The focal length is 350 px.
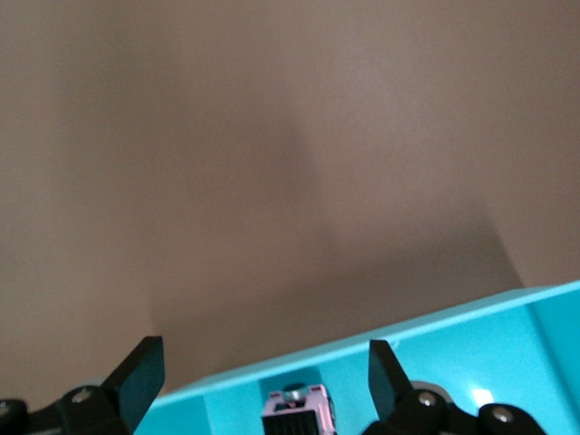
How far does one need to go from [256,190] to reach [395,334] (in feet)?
0.632

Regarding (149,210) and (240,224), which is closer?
(240,224)

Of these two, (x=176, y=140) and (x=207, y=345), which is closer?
(x=207, y=345)

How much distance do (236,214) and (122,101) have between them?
19.6 centimetres

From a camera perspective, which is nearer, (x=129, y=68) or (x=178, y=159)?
(x=178, y=159)

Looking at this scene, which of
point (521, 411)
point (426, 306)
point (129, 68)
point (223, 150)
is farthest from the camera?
point (129, 68)

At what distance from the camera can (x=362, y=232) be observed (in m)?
0.318

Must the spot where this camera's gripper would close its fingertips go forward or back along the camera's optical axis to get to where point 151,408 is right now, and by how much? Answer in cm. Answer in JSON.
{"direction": "forward", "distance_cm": 8.6}

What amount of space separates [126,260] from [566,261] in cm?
40.5

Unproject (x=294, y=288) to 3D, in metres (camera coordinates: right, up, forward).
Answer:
(0.003, -0.064, 0.324)

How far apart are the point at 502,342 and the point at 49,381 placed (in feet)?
1.438

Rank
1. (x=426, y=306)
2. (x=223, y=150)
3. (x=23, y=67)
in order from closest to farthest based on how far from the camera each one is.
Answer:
(x=426, y=306)
(x=223, y=150)
(x=23, y=67)

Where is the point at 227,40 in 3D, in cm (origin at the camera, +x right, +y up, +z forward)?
(-7.0, 19.4, 37.9)

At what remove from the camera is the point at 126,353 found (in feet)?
1.149

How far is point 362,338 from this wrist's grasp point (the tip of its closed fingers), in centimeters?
11.9

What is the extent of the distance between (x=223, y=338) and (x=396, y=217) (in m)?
0.196

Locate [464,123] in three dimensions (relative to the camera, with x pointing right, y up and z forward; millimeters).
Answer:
(155, 86, 313)

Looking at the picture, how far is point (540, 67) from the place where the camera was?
1.004ft

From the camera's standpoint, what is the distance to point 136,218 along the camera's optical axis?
371mm

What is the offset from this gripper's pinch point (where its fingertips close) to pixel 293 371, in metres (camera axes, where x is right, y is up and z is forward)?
(0.012, -0.076, 0.148)

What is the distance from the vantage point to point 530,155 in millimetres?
297

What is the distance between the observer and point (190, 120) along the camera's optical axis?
0.374 m

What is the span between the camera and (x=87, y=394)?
10.7cm

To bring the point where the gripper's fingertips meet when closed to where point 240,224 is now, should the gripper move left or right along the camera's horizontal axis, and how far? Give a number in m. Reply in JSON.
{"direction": "left", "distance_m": 0.040}

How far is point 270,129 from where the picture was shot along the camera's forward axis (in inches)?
13.88

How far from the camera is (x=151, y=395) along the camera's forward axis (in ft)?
0.451

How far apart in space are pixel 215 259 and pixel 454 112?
0.263 meters
